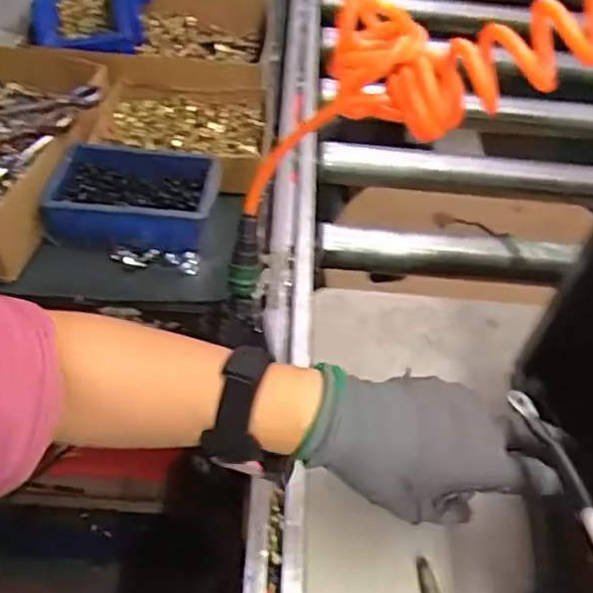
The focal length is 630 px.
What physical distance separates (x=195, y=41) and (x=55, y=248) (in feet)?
1.122

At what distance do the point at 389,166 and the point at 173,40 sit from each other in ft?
0.978

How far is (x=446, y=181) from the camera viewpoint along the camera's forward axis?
2.591 feet

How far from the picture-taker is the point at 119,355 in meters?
0.363

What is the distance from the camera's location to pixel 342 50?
38.8 centimetres

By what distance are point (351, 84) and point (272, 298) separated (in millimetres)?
227

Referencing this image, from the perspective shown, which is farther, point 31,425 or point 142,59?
point 142,59

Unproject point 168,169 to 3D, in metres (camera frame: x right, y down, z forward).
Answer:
(-0.118, -0.117, 0.589)

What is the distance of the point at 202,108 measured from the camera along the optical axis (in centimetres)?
69.2

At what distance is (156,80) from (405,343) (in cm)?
38.0

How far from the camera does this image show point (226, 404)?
0.356m

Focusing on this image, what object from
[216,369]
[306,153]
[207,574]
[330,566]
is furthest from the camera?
[207,574]

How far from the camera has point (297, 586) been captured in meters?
0.415

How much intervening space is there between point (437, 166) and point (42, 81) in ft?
1.499

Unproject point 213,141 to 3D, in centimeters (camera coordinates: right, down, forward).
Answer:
(-8.6, -15.9, 65.6)

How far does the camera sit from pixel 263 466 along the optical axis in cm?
40.8

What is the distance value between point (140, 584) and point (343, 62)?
0.971m

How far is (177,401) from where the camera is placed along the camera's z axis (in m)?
0.359

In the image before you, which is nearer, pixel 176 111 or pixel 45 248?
pixel 45 248

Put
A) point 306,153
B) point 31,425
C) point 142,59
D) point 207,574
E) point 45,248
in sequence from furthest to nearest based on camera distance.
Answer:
point 207,574
point 306,153
point 142,59
point 45,248
point 31,425

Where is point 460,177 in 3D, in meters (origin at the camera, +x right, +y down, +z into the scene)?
(0.201, -0.146, 0.784)

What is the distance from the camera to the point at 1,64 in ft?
2.158

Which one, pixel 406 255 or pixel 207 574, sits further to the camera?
pixel 207 574
